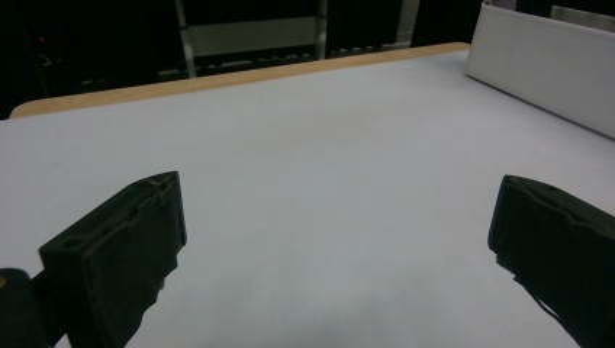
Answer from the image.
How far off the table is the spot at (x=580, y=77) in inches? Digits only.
1.9

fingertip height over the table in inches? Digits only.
3.5

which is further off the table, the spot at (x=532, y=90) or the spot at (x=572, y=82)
spot at (x=572, y=82)

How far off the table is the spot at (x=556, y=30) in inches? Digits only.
3.5

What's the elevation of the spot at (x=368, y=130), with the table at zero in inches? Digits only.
0.0

